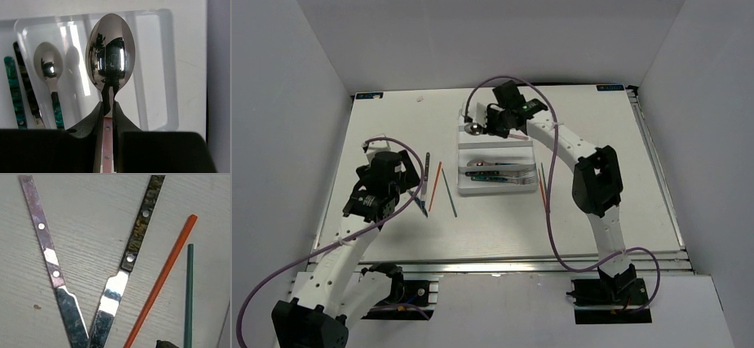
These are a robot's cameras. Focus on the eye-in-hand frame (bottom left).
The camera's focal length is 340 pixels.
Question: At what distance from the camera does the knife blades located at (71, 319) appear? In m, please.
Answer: 0.306 metres

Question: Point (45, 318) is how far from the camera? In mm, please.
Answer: 303 millimetres

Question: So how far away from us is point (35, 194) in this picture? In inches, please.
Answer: 12.6 inches

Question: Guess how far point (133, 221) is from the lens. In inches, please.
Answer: 13.4 inches

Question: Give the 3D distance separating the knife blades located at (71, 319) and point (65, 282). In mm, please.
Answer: 35 millimetres

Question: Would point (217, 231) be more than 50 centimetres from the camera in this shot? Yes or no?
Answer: no

